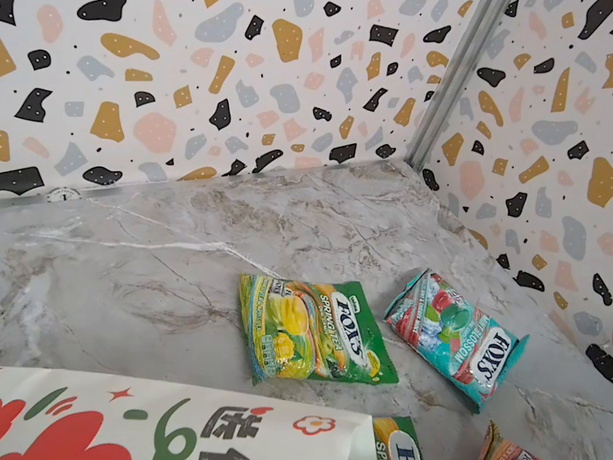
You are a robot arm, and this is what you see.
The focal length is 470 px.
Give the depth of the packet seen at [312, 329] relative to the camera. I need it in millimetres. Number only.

504

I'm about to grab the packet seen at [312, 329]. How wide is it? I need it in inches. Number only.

4.3

